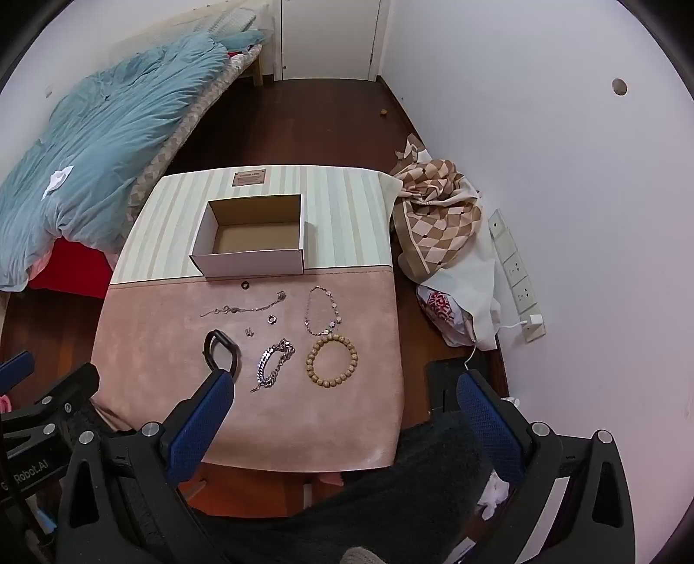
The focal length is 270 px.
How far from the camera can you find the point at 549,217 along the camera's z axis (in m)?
0.537

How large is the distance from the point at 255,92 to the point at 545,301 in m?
2.368

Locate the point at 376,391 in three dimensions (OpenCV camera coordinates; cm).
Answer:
(4.5, 13.9, 36.6)

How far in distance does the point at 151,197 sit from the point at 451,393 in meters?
1.023

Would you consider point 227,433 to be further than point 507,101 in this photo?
No

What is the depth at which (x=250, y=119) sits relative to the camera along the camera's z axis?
4.628 feet

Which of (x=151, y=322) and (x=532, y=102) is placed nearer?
(x=151, y=322)

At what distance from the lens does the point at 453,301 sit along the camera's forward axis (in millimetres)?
722

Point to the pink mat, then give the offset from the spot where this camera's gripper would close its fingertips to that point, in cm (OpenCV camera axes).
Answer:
(152, 347), offset (-32.4, 5.1, 22.7)

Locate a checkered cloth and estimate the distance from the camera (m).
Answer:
[438, 208], 0.853 m

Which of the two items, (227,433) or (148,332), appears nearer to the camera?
(227,433)

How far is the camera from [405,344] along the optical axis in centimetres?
85.2

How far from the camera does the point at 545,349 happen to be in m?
0.575

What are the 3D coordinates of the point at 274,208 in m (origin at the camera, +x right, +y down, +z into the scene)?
(-0.125, -0.154, 0.445)

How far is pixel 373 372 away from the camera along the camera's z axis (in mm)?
379

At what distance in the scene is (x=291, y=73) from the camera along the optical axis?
173.8 cm

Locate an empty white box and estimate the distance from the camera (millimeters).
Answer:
[252,263], 394 millimeters

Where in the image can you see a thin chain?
[237, 309]

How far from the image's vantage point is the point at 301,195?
42.2cm

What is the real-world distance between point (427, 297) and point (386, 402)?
19.94 inches

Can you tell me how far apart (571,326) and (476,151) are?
71.1 centimetres

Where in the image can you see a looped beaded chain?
(322, 310)

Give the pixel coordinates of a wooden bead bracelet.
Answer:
[332,360]
